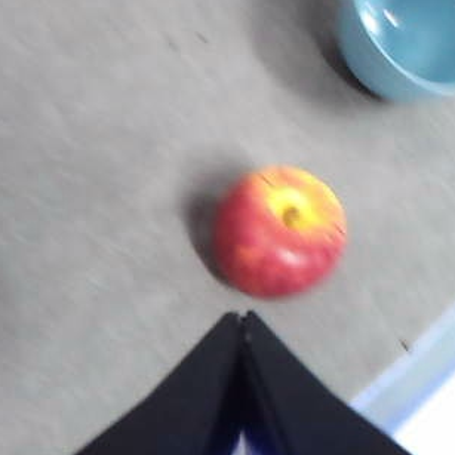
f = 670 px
Q1. Check whether the width of the apple seen at 280,230 is under 0.1 m.
A1. Yes

Q2. Seen from the camera, which is farther off, the apple seen at 280,230 or the bowl seen at 417,22?
A2. bowl

